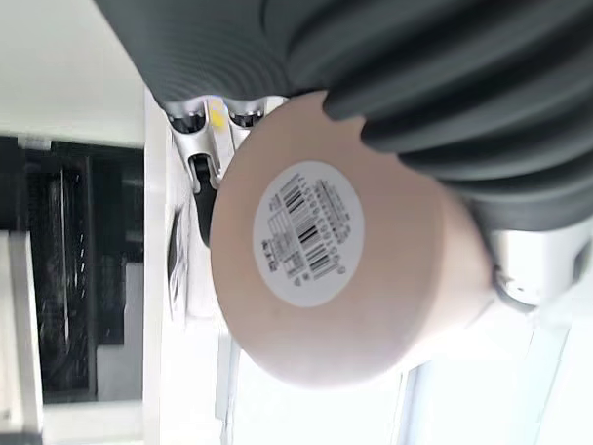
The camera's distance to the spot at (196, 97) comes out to 8.7 cm.
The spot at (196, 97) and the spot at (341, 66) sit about 4.6 cm from each other.
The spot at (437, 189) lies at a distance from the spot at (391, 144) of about 1.3 cm.
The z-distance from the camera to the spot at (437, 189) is 6.4 cm.
